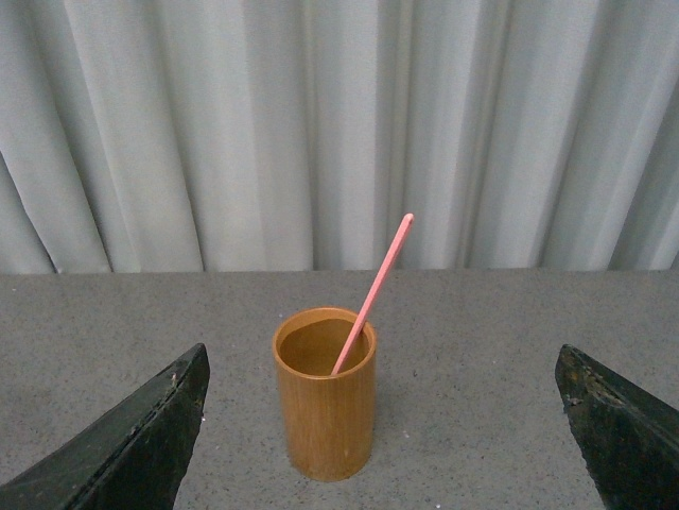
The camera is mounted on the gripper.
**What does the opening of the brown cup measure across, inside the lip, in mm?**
73

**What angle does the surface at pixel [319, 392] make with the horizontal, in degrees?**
88

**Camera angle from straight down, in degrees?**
60

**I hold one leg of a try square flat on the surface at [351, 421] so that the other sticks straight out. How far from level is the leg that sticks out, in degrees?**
0

